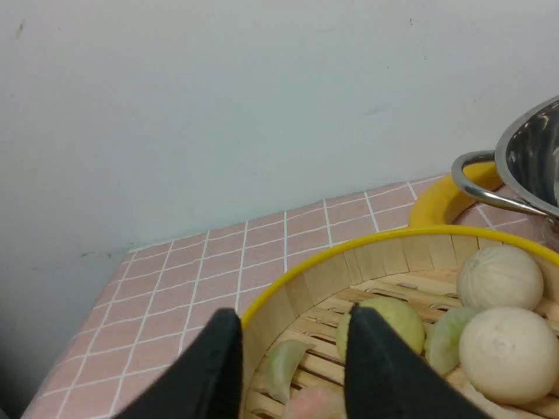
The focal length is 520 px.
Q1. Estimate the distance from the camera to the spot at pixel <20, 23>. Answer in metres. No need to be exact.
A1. 0.52 m

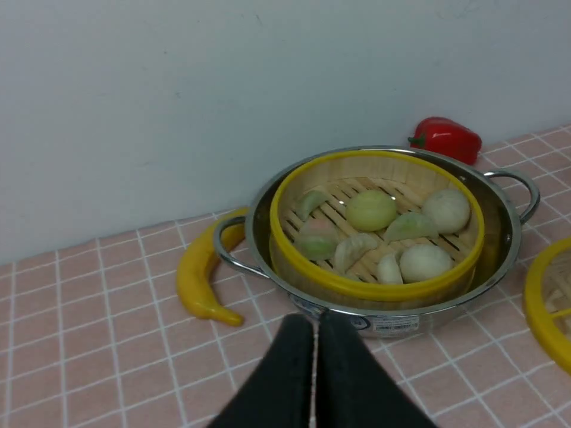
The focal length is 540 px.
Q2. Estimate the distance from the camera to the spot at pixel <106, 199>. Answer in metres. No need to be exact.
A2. 0.63 m

